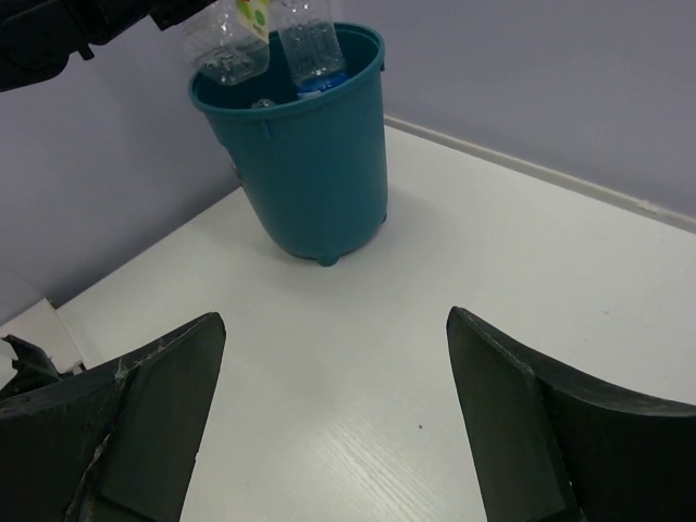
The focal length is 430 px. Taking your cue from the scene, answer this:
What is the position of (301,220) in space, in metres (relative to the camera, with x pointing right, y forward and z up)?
(-0.064, 0.575, 0.059)

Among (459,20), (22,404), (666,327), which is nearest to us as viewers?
(22,404)

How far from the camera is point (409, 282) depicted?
0.606 meters

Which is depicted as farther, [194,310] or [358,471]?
[194,310]

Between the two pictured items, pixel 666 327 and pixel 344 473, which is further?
pixel 666 327

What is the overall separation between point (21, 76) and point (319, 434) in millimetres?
425

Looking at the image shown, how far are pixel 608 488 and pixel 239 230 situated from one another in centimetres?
73.5

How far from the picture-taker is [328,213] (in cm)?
56.2

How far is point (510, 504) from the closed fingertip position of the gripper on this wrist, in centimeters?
7.7

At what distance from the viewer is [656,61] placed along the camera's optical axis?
1.742 feet

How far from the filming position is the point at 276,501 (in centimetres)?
43.9

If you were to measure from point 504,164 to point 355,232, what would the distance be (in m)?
0.341

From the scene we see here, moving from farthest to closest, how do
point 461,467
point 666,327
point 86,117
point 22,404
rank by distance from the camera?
point 86,117 > point 666,327 > point 461,467 > point 22,404

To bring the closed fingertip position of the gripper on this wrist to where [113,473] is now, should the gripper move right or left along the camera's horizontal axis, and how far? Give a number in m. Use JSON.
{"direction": "left", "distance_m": 0.039}

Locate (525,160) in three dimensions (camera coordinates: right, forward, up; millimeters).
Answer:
(313, 761, 185)

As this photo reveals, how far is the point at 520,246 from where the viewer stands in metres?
0.618

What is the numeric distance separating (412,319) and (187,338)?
18.37 inches

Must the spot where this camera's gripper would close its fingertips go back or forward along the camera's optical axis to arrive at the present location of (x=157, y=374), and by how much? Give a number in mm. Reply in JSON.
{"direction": "back", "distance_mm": 52}

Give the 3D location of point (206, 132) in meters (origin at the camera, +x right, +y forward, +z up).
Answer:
(-0.258, 0.768, 0.237)

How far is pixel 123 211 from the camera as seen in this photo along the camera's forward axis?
735 mm

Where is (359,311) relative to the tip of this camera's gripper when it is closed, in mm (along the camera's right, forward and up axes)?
(18, 436, -45)

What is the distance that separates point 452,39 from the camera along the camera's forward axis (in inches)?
28.47

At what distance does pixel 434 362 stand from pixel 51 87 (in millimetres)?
630

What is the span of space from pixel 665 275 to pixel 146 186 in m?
0.795

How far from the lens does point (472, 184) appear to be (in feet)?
2.400

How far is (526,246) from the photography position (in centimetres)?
61.6

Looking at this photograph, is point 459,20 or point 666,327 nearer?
point 666,327
